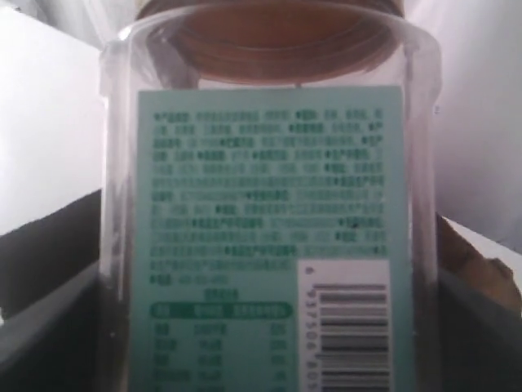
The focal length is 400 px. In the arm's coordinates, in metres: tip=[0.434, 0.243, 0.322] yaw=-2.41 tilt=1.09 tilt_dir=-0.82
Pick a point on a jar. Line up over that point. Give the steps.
Jar: pixel (269, 163)
Where the gripper would land: (258, 285)
Offset right in the picture ≈ 0.002 m
Offset up in the picture ≈ -0.006 m, ignoring height (the point only appears above the landing spot because of the viewpoint)
Picture right, in the arm's axes = (cos(yaw), sin(yaw)) = (cos(-2.41), sin(-2.41)) = (-0.744, -0.668)
Picture up, in the arm's axes = (-sin(yaw), cos(yaw)) = (0.668, -0.744)
Move = offset right × picture right + offset up × picture up = 0.002 × (-0.744, -0.668) + (-0.006) × (0.668, -0.744) = (-0.005, 0.003) m
Goal = tip + move = (0.434, 0.243) + (-0.005, 0.003) = (0.429, 0.246) m
Length of the move = √((-0.005)² + 0.003²) = 0.006 m
Lined up already (within 0.02 m)? 0.006 < 0.02, so yes
